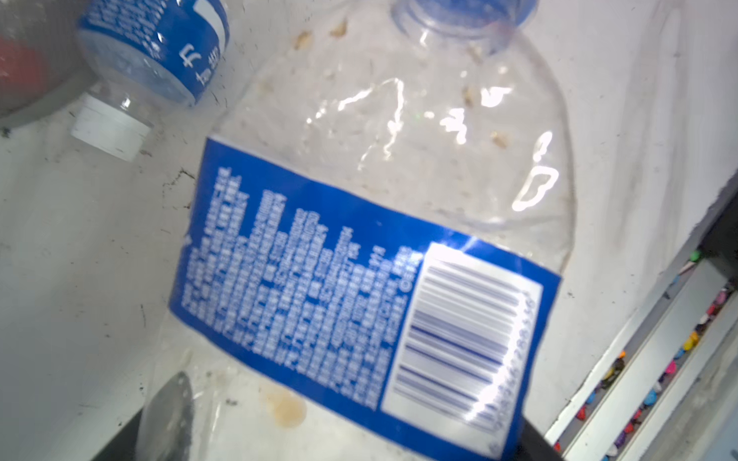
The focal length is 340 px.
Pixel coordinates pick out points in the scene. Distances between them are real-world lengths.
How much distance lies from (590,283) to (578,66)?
14.0cm

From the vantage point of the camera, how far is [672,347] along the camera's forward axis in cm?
26.0

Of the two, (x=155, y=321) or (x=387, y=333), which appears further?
(x=155, y=321)

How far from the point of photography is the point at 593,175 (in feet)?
0.816

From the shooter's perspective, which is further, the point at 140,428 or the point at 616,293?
the point at 616,293

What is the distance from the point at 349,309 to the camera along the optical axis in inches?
2.70

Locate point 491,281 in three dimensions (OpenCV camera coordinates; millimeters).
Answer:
(23, 9, 69)

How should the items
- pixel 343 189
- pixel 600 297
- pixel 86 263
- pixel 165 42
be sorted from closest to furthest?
1. pixel 343 189
2. pixel 165 42
3. pixel 86 263
4. pixel 600 297

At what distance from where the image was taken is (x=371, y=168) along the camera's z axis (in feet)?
0.227

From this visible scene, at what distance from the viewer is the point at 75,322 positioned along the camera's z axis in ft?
0.605

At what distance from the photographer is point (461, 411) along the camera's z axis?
0.223ft

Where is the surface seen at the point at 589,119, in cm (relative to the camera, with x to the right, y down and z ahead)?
(15.1, -7.3, 24.9)

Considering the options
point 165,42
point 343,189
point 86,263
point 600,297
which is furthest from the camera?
point 600,297

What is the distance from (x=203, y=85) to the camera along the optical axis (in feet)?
0.565

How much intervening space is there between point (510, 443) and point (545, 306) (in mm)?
25

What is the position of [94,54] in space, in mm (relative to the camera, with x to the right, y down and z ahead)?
(-131, -78, 140)

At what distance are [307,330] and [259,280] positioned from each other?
14 mm

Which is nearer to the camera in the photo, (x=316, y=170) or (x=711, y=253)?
(x=316, y=170)

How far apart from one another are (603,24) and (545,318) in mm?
271

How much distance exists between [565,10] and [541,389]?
9.57 inches

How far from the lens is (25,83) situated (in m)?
0.151

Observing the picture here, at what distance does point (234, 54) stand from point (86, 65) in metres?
0.084

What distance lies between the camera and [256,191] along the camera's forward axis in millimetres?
68
